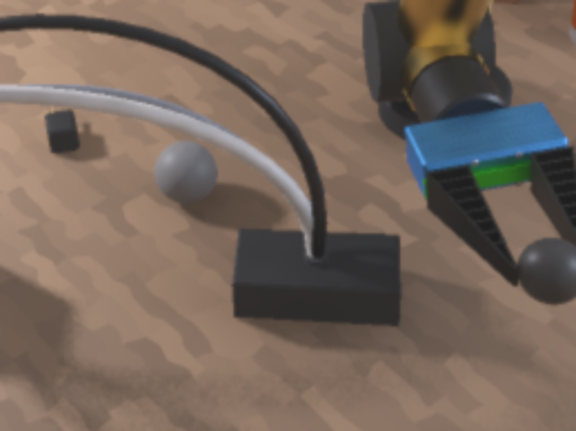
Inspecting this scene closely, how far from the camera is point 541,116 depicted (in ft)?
3.330

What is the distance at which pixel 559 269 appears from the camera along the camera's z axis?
88.6 centimetres

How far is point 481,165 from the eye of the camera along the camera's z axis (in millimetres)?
989

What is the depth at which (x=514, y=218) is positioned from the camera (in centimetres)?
110.2

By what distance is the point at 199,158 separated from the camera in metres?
1.086

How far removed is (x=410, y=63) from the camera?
108.6cm

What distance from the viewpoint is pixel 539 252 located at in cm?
89.3

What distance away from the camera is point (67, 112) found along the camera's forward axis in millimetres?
1176

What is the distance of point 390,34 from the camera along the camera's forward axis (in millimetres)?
1093
